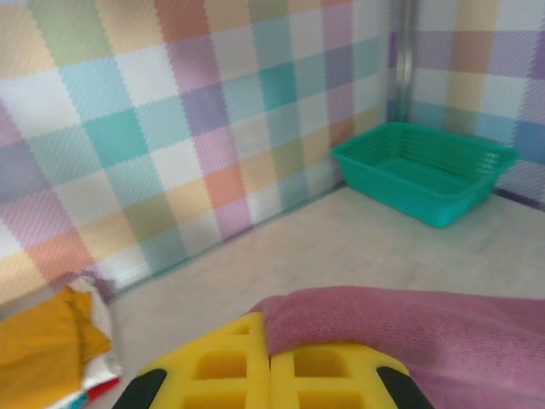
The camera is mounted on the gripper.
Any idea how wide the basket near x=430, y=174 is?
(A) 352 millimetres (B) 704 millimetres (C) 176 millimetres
(A)
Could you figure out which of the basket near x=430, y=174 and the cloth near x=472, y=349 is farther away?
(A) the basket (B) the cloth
(A)
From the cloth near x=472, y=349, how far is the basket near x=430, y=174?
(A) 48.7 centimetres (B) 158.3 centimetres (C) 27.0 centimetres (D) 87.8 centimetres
(D)
